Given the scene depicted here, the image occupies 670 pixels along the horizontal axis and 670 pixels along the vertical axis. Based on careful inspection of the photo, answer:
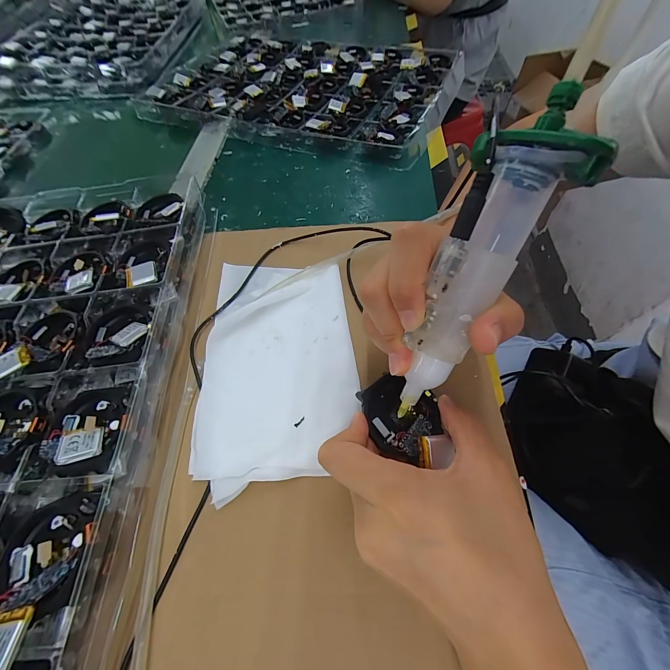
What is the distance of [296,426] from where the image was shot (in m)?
0.21

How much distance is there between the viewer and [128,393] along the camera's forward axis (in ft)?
0.69

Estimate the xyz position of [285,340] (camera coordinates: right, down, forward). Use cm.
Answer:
(-4.1, 0.5, 24.6)

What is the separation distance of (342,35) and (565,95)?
78.1 cm

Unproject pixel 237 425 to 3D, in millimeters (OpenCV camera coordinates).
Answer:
(-69, 64, 213)

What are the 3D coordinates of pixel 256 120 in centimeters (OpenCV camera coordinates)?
(-10.6, -29.0, 40.7)

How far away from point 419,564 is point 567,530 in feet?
0.76

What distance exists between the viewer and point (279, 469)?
0.19 metres

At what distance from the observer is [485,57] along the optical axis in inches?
32.84

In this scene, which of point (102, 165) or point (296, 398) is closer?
point (296, 398)

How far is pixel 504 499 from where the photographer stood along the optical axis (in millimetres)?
138

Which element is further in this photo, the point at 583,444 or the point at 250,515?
the point at 583,444

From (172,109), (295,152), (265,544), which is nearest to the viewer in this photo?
(265,544)

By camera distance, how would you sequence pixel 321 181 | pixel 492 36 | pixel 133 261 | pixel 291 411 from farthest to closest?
pixel 492 36 > pixel 321 181 > pixel 133 261 > pixel 291 411

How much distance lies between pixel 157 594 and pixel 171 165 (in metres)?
0.82

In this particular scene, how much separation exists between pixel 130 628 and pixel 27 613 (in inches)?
1.96

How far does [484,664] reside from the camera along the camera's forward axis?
0.391 ft

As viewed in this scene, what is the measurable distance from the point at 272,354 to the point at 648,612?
1.177 feet

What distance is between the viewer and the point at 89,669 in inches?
6.14

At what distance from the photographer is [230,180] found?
377 mm

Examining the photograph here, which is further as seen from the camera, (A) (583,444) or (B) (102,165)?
(B) (102,165)

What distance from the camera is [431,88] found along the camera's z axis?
0.44 m

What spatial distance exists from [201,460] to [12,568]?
100 mm
